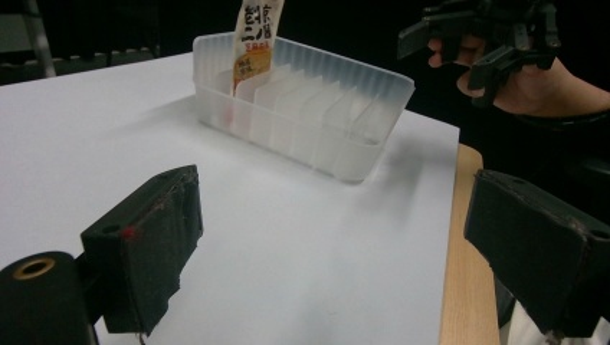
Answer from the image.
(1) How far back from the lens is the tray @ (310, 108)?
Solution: The camera sees the tray @ (310, 108) at a depth of 0.313 m.
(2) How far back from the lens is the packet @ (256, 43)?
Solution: The camera sees the packet @ (256, 43) at a depth of 0.351 m.
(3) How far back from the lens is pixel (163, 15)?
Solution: The camera sees pixel (163, 15) at a depth of 1.410 m.
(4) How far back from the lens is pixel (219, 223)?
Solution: The camera sees pixel (219, 223) at a depth of 0.246 m.
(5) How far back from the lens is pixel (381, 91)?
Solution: The camera sees pixel (381, 91) at a depth of 0.395 m.
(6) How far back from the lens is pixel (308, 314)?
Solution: The camera sees pixel (308, 314) at a depth of 0.198 m.
